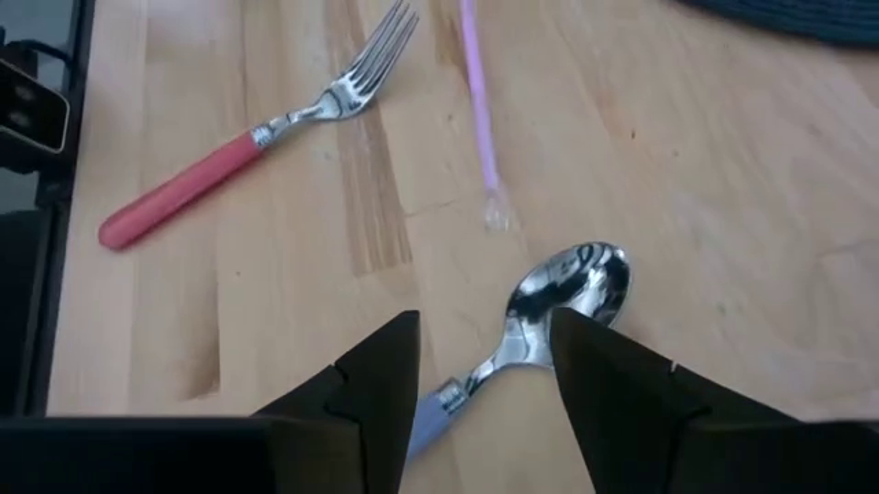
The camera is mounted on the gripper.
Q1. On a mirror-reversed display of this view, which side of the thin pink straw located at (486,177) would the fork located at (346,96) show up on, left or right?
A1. right

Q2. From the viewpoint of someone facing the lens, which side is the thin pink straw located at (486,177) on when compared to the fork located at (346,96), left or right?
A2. left

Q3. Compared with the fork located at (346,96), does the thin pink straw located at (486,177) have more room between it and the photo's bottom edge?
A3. no

